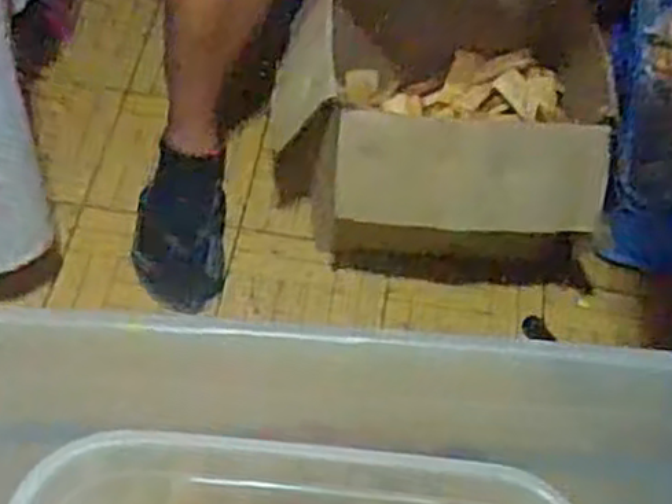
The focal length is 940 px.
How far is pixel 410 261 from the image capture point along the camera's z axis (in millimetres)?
1236

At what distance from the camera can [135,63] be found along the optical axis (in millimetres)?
1406

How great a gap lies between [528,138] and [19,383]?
641 mm

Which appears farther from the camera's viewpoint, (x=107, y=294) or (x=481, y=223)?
(x=107, y=294)

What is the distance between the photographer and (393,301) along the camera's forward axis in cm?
120.7

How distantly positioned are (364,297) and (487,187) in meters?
0.238

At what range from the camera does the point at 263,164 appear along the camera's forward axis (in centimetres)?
131.6

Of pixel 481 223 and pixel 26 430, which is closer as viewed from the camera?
pixel 26 430

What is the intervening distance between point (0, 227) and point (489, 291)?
23.93 inches

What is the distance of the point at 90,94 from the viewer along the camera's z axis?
1.366 m

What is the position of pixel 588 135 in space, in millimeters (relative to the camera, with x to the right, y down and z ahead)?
(278, -127, 1029)

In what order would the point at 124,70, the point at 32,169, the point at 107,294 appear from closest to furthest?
the point at 32,169 → the point at 107,294 → the point at 124,70

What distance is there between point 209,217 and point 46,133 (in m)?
0.296

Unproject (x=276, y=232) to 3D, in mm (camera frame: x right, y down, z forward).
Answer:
(-76, -24, 1246)

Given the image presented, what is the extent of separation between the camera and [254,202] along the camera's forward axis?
1.273 m

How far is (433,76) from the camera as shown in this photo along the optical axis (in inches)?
50.84

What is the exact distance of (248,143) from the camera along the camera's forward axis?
4.275 ft

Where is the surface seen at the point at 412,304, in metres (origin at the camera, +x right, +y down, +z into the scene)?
(0.100, 0.068, 1.205)

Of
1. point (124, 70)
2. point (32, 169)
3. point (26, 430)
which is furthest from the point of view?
point (124, 70)

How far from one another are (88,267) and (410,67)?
0.504 metres

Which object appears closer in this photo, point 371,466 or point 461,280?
point 371,466

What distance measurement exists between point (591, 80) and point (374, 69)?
29.2cm

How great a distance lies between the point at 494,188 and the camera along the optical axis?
1.054 meters
